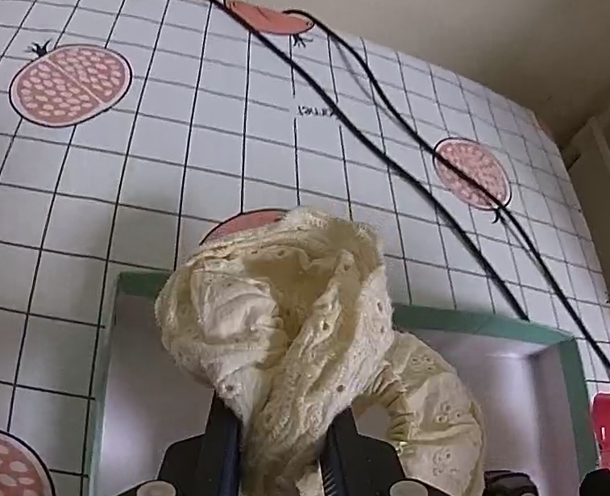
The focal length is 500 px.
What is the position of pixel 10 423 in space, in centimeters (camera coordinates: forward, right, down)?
(14.6, -10.5, 6.2)

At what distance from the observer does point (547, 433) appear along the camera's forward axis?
232 mm

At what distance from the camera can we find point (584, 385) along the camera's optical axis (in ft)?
0.731

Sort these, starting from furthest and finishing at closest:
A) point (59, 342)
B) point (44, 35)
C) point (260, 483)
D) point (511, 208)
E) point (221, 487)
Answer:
point (511, 208) → point (44, 35) → point (59, 342) → point (260, 483) → point (221, 487)

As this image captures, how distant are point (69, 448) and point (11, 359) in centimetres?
4.0

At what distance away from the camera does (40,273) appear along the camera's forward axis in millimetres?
180

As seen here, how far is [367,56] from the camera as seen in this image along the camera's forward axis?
34.5cm

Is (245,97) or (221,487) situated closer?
(221,487)

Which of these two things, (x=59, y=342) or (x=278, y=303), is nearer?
(x=278, y=303)

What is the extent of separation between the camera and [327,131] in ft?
0.941

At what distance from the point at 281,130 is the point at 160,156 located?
0.073 metres

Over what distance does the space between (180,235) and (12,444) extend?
11.4cm

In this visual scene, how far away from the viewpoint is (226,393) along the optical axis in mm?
103

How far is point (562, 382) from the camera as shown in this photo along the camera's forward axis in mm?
236

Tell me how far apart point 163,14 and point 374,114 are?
0.153 m

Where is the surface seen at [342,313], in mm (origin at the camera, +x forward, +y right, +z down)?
(112, 9, 15)

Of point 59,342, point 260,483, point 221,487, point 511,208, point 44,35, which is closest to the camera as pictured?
point 221,487

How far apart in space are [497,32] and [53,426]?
439 millimetres

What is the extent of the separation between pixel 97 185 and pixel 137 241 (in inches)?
1.37

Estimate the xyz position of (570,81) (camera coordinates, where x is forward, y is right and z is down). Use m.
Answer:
(0.430, 0.269, -0.170)

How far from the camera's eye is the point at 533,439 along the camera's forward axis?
0.229 metres

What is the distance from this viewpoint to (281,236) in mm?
133

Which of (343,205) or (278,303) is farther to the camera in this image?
(343,205)
